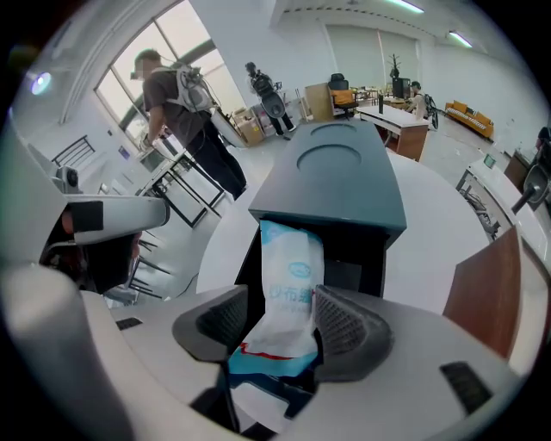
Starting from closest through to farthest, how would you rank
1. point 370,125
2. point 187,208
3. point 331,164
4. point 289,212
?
point 289,212
point 331,164
point 370,125
point 187,208

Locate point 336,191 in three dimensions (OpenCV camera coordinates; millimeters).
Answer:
(58, -30, 120)

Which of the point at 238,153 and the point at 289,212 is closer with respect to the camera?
the point at 289,212

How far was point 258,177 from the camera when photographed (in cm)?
174.3

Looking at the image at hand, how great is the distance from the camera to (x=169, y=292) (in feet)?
3.85

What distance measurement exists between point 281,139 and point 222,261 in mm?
2706

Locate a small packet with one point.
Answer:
(291, 283)

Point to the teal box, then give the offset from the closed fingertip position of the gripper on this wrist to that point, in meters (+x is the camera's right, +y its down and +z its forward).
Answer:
(340, 186), offset (0.070, -0.089, 0.015)

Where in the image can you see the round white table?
(430,251)

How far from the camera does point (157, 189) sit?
1.14m

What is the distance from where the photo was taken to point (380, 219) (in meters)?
0.09

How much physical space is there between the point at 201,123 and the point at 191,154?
0.900 feet

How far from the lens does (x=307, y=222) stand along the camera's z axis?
0.403 ft

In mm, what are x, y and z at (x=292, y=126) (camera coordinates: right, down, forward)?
(318, -2057, 2414)

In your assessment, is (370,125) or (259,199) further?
(370,125)

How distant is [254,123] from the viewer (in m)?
2.33

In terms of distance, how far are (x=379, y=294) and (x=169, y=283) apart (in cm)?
195.3

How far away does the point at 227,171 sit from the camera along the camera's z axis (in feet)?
3.71

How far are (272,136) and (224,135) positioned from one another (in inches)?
83.70

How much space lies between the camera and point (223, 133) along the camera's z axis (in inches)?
34.01
